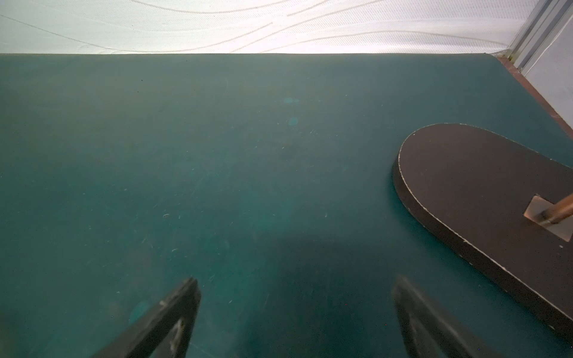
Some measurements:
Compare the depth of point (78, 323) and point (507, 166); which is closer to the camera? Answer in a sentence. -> The nearer to the camera, of point (78, 323) and point (507, 166), is point (78, 323).
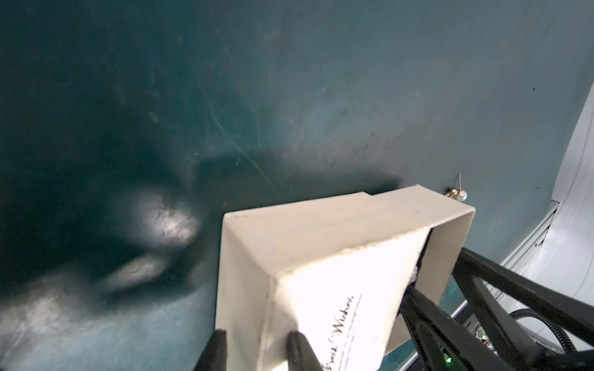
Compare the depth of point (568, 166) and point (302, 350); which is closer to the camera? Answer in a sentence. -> The nearer to the camera, of point (568, 166) and point (302, 350), is point (302, 350).
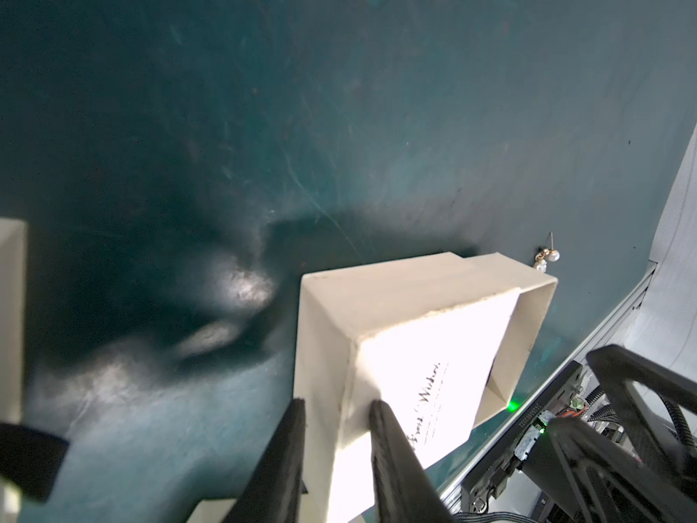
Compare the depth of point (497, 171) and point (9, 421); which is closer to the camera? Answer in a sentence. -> The nearer to the camera, of point (497, 171) and point (9, 421), is point (9, 421).
